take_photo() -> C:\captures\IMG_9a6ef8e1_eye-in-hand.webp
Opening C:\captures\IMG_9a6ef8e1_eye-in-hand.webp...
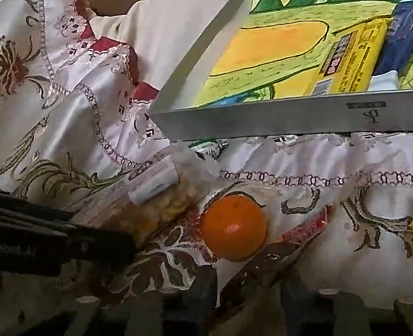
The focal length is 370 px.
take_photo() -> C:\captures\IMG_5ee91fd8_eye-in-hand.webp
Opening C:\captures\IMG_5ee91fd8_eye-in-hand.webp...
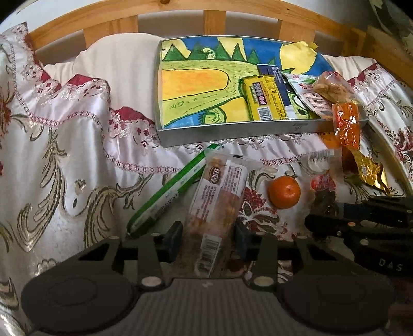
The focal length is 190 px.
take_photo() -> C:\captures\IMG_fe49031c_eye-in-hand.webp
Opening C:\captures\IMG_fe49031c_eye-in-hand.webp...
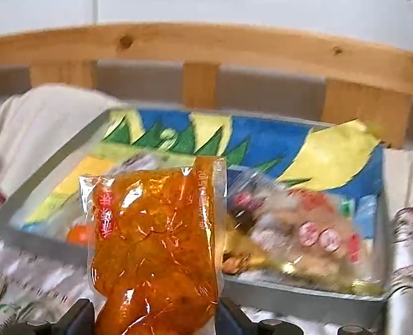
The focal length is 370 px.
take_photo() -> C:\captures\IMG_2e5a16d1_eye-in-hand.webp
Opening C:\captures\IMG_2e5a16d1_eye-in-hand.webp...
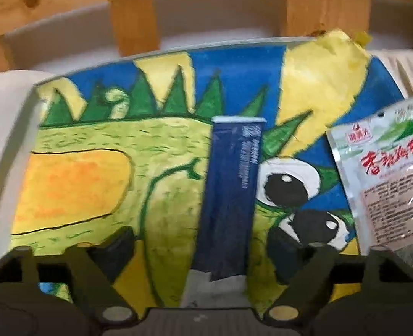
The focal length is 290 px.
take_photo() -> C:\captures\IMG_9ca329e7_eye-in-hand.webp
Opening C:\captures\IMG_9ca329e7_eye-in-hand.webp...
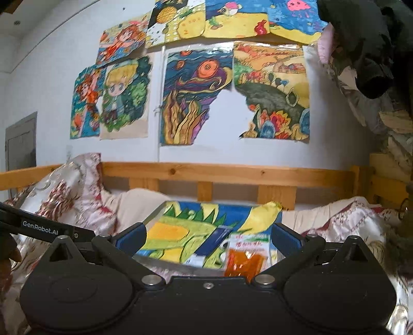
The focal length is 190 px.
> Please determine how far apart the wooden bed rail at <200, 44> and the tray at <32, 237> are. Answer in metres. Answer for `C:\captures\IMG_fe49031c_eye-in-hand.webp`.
0.318
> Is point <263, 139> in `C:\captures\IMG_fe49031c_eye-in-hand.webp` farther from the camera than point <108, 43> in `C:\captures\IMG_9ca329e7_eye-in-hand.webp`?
no
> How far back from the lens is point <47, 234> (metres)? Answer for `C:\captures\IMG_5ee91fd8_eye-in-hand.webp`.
0.104
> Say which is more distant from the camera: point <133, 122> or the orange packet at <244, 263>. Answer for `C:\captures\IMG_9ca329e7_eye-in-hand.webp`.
point <133, 122>
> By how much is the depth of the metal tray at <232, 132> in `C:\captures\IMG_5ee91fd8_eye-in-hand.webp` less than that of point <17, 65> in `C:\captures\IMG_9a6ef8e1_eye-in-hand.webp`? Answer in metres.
0.181
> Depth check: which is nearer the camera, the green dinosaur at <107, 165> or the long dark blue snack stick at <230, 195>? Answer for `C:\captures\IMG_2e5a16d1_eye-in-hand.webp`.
long dark blue snack stick
